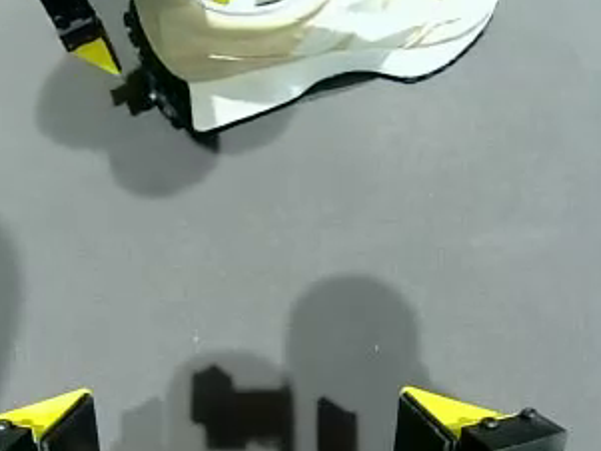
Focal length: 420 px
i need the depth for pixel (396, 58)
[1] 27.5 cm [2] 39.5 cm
1

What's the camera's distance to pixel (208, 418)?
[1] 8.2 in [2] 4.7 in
1

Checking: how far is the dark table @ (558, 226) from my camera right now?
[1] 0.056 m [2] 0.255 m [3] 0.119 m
2

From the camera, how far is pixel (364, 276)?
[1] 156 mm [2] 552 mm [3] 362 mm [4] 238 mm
4

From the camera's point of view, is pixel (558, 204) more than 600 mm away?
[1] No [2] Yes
1

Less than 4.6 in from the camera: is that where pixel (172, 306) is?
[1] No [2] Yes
1

